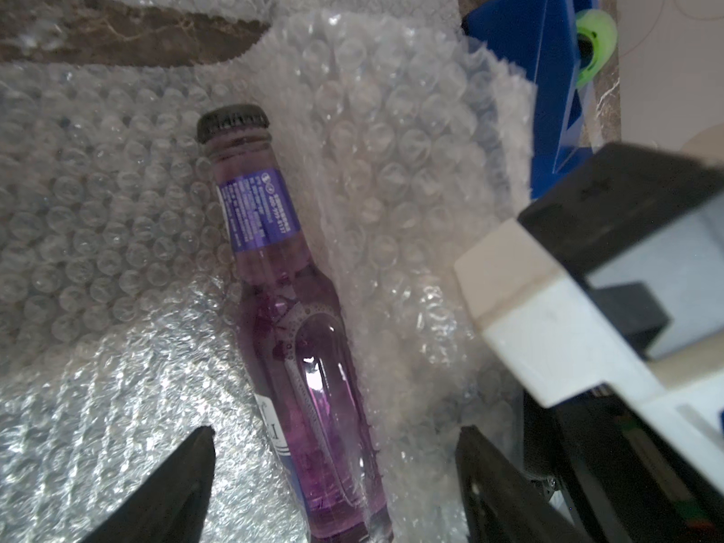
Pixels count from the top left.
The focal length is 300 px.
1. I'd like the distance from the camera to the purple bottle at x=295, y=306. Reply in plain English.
It's about 113mm away.
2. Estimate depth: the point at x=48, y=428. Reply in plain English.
109mm from the camera.
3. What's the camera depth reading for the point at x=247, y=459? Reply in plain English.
It's roughly 162mm from the lens.
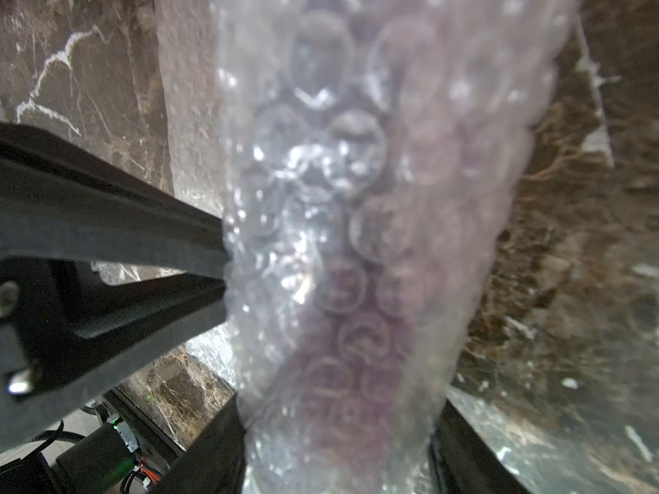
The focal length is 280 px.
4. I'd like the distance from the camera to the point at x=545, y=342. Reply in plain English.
It's about 81mm away.
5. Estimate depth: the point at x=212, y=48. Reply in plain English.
121mm from the camera.
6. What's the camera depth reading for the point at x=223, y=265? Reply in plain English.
It's roughly 85mm from the lens.
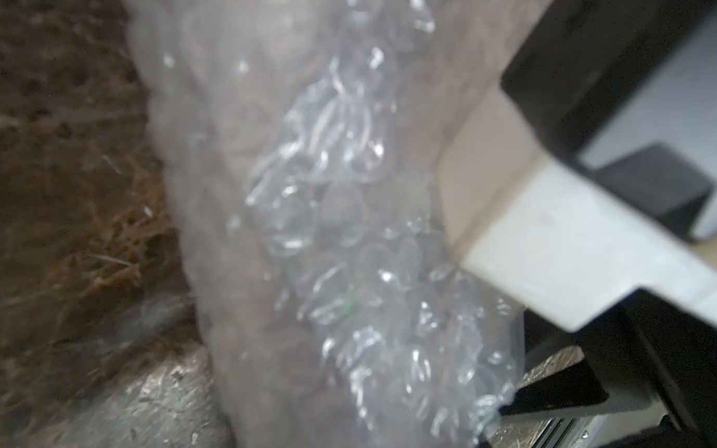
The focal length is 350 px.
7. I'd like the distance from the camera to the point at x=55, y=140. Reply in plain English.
It's about 74mm away.
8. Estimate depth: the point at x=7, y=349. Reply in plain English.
78mm from the camera.
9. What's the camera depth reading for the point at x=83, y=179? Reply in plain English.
It's roughly 78mm from the lens.
